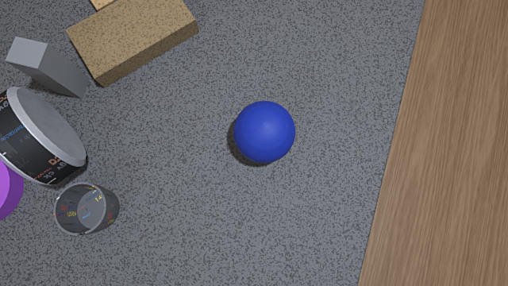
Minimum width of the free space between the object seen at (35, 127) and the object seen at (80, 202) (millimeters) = 9
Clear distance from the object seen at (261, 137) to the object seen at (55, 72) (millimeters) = 161
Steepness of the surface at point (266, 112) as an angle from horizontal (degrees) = 23
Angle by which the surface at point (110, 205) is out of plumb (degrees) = 2
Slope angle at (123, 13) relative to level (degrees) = 0
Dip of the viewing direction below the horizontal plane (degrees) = 78
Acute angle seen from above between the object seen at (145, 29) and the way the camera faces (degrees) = 56
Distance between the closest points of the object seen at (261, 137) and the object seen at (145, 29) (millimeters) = 106
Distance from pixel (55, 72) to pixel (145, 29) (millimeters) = 92
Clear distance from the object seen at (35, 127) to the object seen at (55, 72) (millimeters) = 14
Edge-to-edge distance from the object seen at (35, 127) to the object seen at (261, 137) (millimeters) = 134
